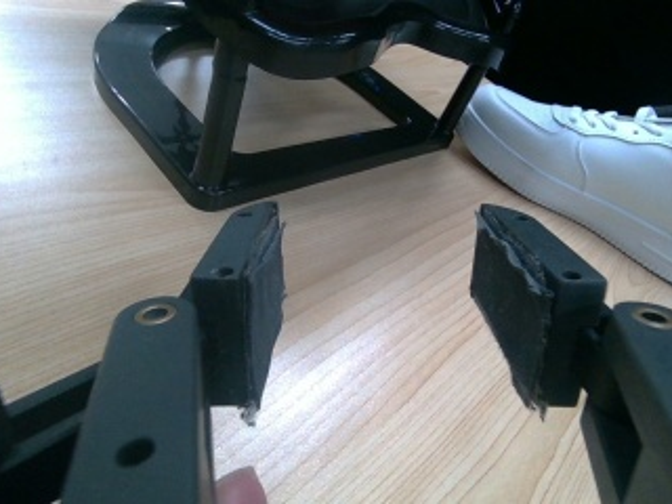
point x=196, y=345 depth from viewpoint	6.8cm.
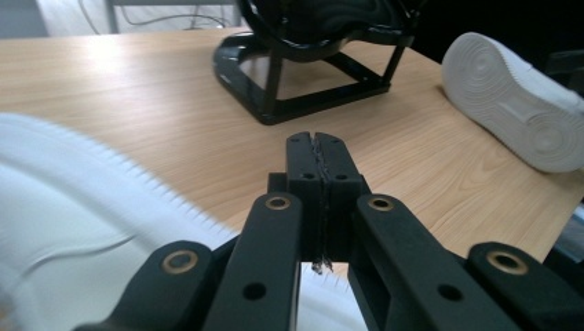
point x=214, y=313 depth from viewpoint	4.8cm.
